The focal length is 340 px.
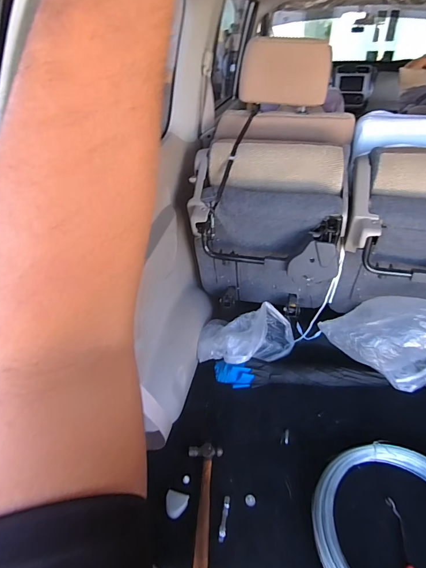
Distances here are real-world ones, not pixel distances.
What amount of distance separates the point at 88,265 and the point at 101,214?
0.96 inches

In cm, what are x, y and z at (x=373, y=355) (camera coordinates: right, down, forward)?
(50.8, 22.3, 107.2)

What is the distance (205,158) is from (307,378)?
2.593 feet

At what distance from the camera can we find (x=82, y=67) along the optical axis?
0.480 ft

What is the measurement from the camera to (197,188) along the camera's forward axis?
1.042m

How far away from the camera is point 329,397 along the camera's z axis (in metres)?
1.157

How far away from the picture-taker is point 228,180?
1.068m

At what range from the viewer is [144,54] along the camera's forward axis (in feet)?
0.521

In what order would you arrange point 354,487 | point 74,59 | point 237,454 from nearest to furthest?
point 74,59 < point 354,487 < point 237,454

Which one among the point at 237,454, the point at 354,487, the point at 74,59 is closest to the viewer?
the point at 74,59

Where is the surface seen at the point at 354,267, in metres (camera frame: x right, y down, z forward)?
(0.475, -0.058, 1.133)

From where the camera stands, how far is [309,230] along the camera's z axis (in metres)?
1.008

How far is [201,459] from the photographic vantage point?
98.1cm

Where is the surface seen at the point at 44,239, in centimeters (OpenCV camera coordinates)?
(-7.2, -1.9, 14.7)

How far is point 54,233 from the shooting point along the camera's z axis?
14.8 centimetres

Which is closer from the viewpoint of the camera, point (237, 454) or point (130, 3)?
point (130, 3)

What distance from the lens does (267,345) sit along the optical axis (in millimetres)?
1226

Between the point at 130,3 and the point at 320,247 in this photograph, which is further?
the point at 320,247

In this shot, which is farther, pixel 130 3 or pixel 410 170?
pixel 410 170

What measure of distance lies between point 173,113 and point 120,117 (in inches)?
42.40

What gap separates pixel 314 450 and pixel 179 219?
84.7 centimetres

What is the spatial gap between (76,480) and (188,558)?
0.904m

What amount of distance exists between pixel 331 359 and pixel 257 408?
0.376 m
